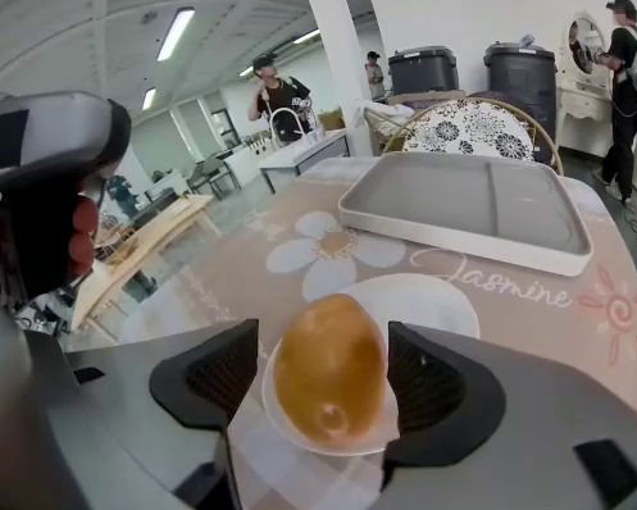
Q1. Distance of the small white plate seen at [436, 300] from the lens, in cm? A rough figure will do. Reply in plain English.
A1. The range from the camera to the small white plate seen at [436, 300] is 15 cm.

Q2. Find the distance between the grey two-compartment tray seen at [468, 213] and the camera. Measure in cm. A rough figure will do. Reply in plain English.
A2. From the lens, the grey two-compartment tray seen at [468, 213] is about 20 cm away.

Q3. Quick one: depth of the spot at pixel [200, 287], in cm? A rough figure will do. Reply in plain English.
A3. Relative to the camera, the spot at pixel [200, 287] sits at a depth of 25 cm.

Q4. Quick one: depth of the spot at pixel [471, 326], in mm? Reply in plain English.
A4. The spot at pixel [471, 326] has a depth from the camera of 125 mm.

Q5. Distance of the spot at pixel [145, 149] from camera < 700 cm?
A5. Yes.

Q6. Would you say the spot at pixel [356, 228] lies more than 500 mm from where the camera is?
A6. No.

